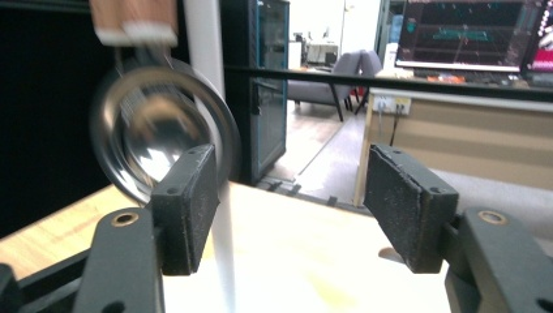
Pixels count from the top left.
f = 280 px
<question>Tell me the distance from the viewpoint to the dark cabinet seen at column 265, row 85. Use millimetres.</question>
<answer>around 1611 millimetres</answer>
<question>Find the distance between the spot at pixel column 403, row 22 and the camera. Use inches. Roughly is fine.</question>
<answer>around 59 inches</answer>
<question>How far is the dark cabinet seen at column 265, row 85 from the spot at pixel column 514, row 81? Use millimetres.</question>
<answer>around 1237 millimetres</answer>
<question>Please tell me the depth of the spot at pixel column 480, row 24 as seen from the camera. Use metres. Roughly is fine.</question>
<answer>around 1.40 metres</answer>
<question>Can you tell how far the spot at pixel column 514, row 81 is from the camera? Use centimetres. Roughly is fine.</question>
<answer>around 136 centimetres</answer>
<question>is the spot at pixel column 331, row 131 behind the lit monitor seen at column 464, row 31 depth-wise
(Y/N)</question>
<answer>Y</answer>
